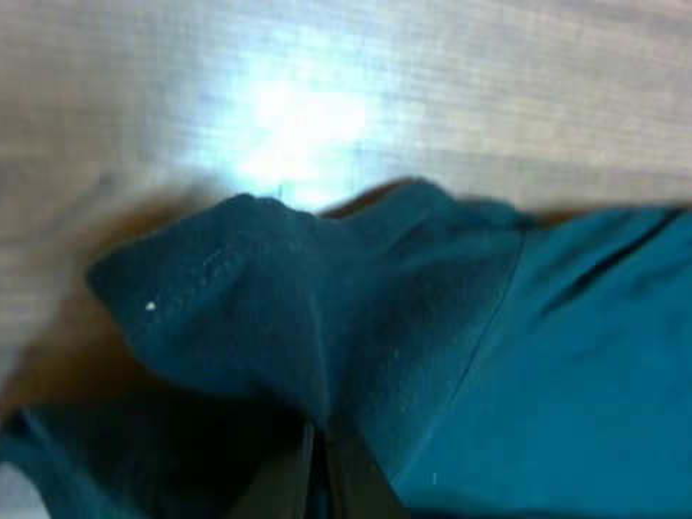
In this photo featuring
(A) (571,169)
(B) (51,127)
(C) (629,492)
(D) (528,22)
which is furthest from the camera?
(C) (629,492)

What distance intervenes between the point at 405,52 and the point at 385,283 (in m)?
0.089

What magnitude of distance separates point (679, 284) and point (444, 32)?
7.06 inches

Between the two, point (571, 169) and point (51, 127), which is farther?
point (571, 169)

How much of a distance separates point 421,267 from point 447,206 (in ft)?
0.099

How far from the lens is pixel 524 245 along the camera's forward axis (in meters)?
0.204

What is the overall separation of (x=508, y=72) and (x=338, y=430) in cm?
17.5

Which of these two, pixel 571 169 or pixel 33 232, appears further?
pixel 571 169

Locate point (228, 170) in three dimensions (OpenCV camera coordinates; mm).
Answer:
(-42, -32, 166)

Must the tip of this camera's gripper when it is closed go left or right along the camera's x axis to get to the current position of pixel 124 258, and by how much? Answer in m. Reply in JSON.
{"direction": "left", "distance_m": 0.062}

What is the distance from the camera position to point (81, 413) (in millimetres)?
156

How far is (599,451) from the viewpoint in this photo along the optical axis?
0.822 feet

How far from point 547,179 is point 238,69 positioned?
142mm

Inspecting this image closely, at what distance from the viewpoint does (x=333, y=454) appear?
7.0cm

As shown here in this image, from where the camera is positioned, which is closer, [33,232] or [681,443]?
[33,232]

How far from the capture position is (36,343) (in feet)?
0.500

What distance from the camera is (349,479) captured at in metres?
0.063

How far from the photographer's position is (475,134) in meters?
0.199

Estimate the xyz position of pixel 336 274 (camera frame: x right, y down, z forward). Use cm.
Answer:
(-0.4, 0.5, 17.0)

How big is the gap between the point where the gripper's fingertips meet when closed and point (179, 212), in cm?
9.9

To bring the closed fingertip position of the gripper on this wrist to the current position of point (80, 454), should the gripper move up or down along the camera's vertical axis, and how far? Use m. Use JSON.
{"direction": "down", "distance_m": 0.030}

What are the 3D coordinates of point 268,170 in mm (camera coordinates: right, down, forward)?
(-28, -32, 171)

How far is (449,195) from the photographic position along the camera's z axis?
19.8cm

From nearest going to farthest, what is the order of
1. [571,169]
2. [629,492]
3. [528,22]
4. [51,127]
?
[51,127] < [528,22] < [571,169] < [629,492]

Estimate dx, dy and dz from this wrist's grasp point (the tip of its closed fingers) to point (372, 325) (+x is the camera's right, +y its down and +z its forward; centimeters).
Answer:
(1.6, -0.9, 8.3)

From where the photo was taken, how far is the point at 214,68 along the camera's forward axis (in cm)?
15.8
